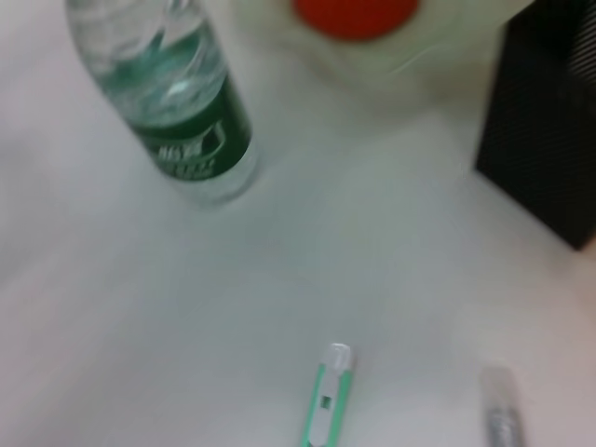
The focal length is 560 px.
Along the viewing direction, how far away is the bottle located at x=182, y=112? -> 257 mm
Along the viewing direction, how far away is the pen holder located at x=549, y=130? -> 243 mm
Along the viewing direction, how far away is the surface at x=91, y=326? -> 303 mm
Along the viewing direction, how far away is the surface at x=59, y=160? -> 356 mm
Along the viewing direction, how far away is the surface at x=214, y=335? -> 291 mm
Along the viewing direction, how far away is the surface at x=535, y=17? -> 229 mm
